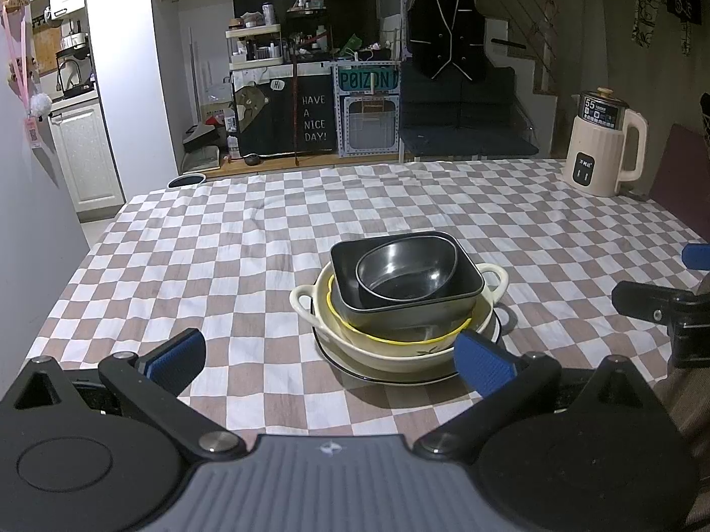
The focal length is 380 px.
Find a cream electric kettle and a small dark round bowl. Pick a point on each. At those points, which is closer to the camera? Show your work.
Cream electric kettle: pixel (593, 168), depth ≈ 65.6 cm
Small dark round bowl: pixel (413, 268), depth ≈ 39.3 cm
Compare the depths: 39.3 < 65.6
Closer to the camera: small dark round bowl
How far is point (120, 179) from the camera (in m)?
2.196
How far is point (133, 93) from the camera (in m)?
1.915
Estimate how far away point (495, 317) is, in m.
0.353
